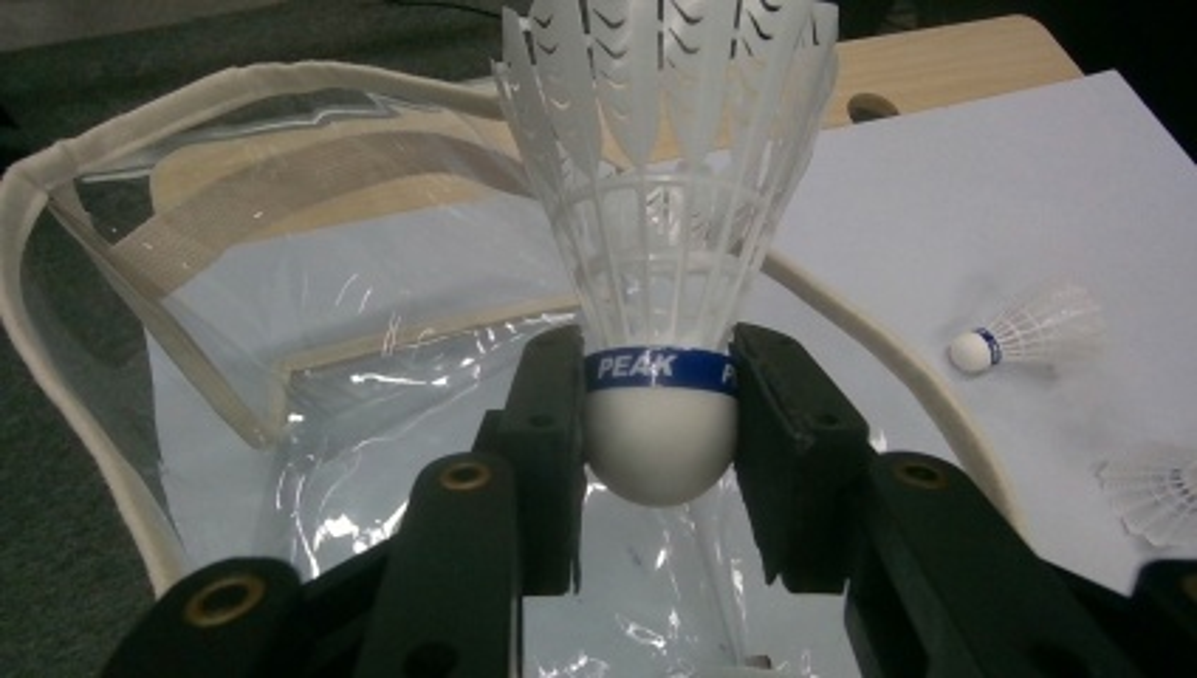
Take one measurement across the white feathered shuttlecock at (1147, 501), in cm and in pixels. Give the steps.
Real span ≈ 5.8 cm
Edges: (1147, 450), (1147, 538)
Span in the image = 538 - 450 = 88 px
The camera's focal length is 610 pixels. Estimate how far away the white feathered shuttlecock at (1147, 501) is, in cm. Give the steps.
Depth = focal length · real span / span in the image = 610 · 5.8 / 88 = 40.2 cm
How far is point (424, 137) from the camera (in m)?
0.25
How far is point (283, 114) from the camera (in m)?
0.23
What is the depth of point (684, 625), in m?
0.32
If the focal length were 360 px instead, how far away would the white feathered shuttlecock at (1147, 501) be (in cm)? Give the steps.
Depth = focal length · real span / span in the image = 360 · 5.8 / 88 = 23.7 cm
